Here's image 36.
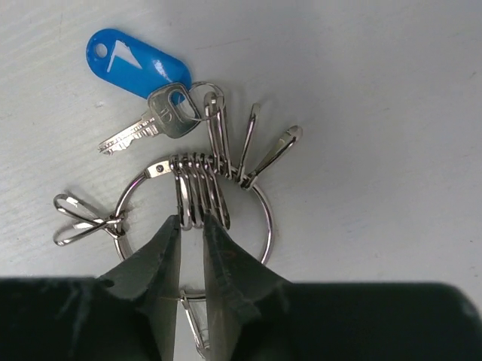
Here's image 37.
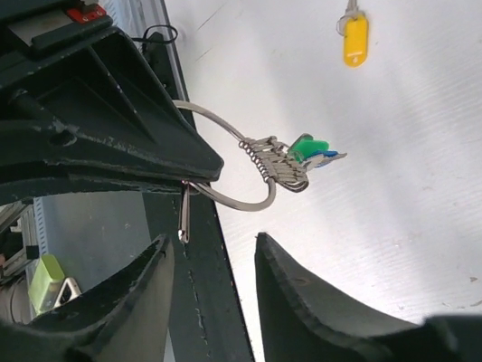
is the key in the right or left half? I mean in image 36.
left
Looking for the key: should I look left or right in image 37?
right
